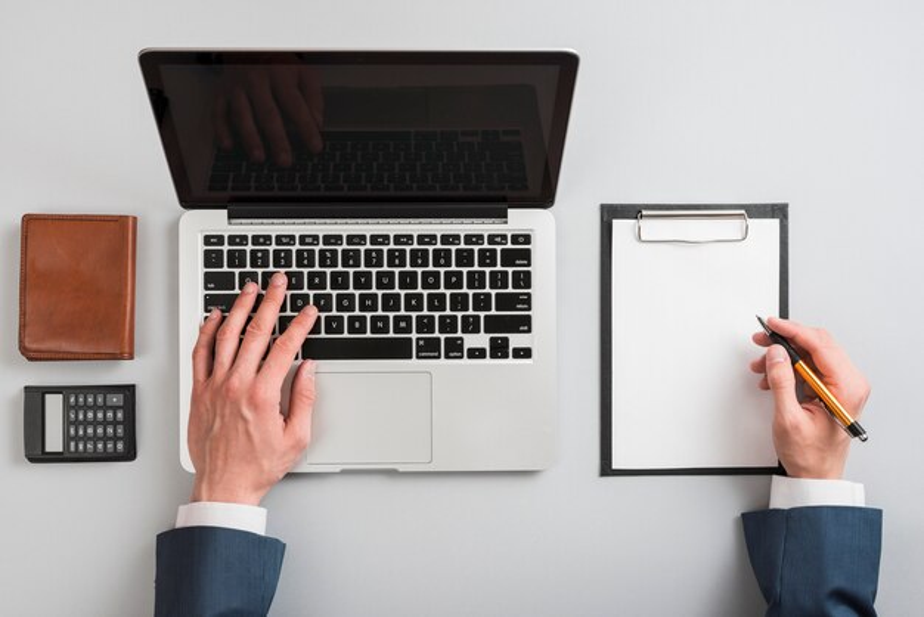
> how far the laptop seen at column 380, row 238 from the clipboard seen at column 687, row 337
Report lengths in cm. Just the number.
27.6
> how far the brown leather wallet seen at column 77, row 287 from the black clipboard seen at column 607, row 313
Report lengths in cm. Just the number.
44.7
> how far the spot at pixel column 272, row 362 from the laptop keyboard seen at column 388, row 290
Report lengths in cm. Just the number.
11.3
